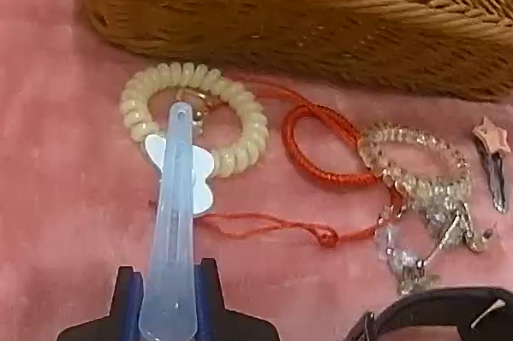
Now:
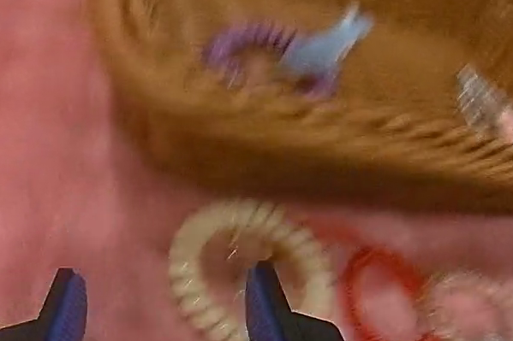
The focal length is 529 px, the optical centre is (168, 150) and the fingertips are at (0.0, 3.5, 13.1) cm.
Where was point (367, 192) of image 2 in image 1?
[306, 69]
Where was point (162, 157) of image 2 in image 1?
[116, 38]
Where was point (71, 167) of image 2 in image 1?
[40, 48]
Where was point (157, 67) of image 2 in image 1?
out of view
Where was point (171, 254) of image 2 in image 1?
[123, 97]
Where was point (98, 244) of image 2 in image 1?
[63, 98]
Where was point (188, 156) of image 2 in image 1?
[135, 27]
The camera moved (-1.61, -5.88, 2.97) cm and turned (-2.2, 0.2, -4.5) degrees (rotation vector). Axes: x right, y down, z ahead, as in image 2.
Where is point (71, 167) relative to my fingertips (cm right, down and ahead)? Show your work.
In image 1: (40, 48)
Lens distortion: small
With the camera's turn undone = (40, 48) rotated by (2.2, -0.2, 4.5) degrees = (46, 17)
Shift in y = 17 - 167 = -150 px
Pixels from centre = 17 - 150 = -133 px
Depth = (focal length * move down - pixels from centre * move ahead) / shift = (529 * (-5.88) - (-133) * 2.97) / (-150) = (-3110.52 - (-395.01)) / (-150) = -2715.51 / (-150) = 18.1 cm
Right of the camera = (x - centre x) * depth / focal length = (71 - 168) * 18.1 / 529 = -3.3 cm
Down from the camera = (y - centre y) * depth / focal length = (167 - 150) * 18.1 / 529 = 0.6 cm
From the fingertips = (right, down, depth) - fingertips = (-3.3, 0.6, 18.1) - (0.0, 3.5, 13.1) = (-3.3, -2.9, 5.0) cm
Would the fingertips close on that exact spot? no
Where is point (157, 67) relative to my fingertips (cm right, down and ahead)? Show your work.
In image 1: out of view, so can't triangulate
Estimated depth: about 12.6 cm
Right of the camera = (x - centre x) * depth / focal length = (157 - 168) * 12.6 / 529 = -0.3 cm
Down from the camera = (y - centre y) * depth / focal length = (67 - 150) * 12.6 / 529 = -2.0 cm
From the fingertips = (right, down, depth) - fingertips = (-0.3, -2.0, 12.6) - (0.0, 3.5, 13.1) = (-0.3, -5.5, -0.5) cm
Would the fingertips close on that exact spot? no
